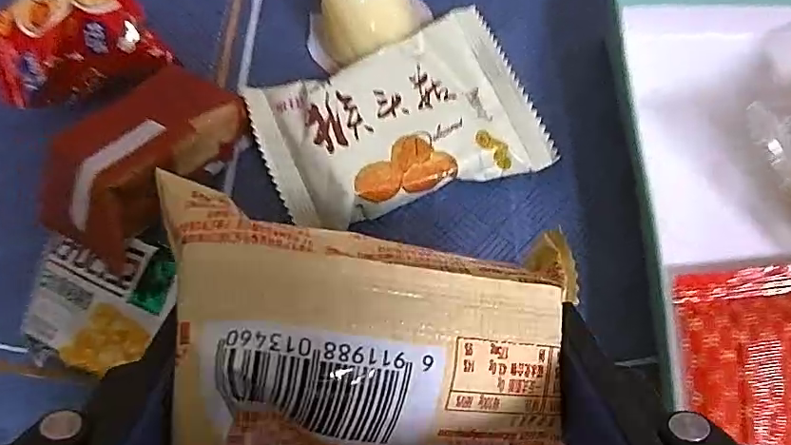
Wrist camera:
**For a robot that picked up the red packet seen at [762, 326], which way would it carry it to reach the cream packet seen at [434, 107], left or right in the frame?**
left

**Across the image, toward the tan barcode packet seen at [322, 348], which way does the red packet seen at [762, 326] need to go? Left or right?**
left

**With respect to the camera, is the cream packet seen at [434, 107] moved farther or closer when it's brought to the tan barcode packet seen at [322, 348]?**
closer

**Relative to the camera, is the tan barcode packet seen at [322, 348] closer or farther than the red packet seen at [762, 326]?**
closer

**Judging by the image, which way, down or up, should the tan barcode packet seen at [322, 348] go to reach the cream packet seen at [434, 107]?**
up

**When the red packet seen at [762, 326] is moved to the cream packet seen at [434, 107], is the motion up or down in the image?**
up

